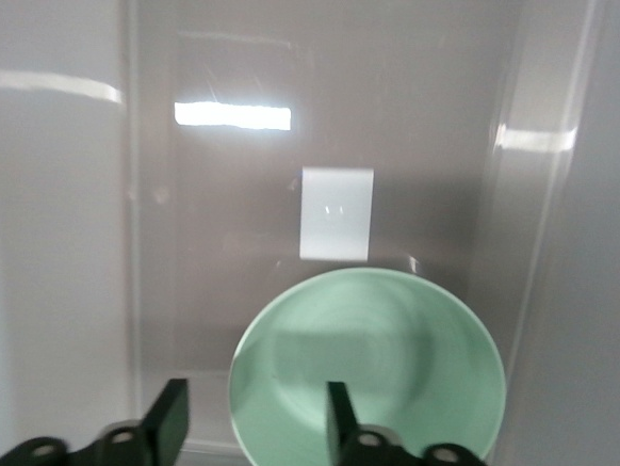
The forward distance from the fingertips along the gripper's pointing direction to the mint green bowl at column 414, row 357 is 2.3 inches.
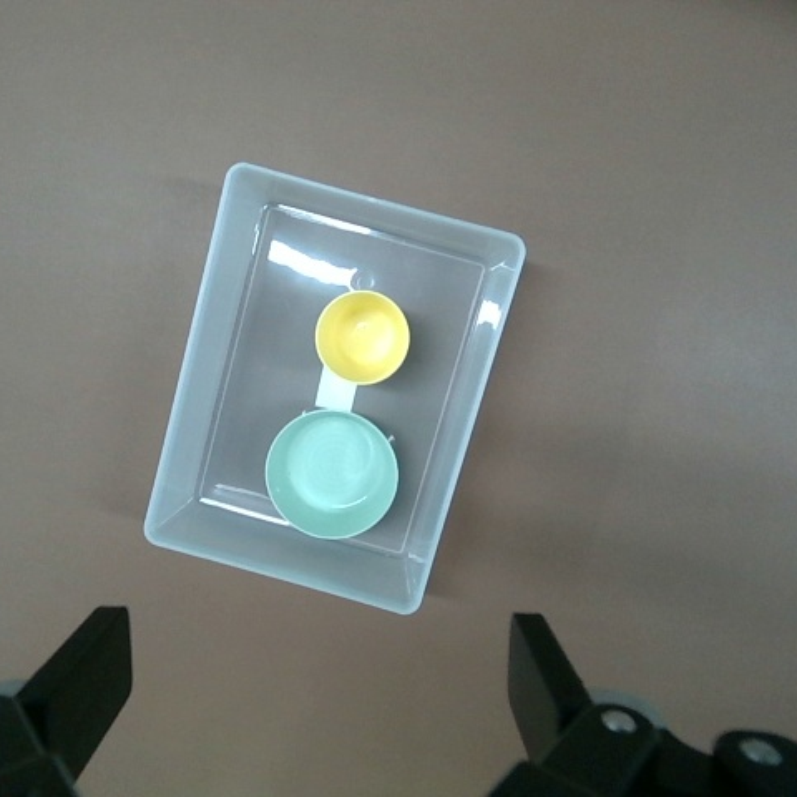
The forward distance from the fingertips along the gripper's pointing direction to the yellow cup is 16.4 inches.
